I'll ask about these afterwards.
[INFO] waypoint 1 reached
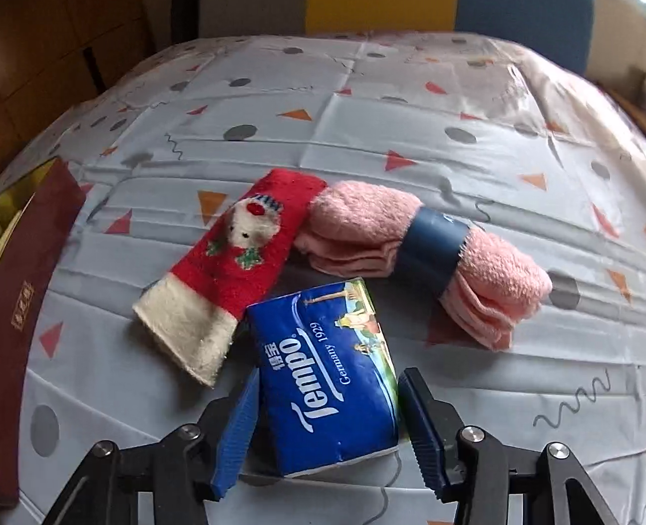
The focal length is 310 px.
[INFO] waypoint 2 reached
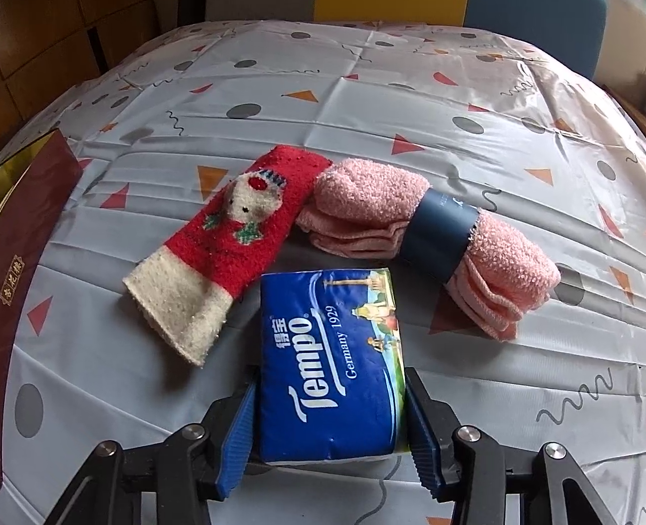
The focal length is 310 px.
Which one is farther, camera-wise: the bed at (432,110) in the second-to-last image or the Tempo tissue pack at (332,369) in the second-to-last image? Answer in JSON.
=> {"answer": "bed"}
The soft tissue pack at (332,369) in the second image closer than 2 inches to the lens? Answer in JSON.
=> {"answer": false}
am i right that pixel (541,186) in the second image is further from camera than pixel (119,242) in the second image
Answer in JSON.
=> {"answer": true}
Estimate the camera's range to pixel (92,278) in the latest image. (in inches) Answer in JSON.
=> {"answer_in": 5.7}
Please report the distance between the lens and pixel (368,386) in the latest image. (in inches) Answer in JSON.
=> {"answer_in": 3.7}
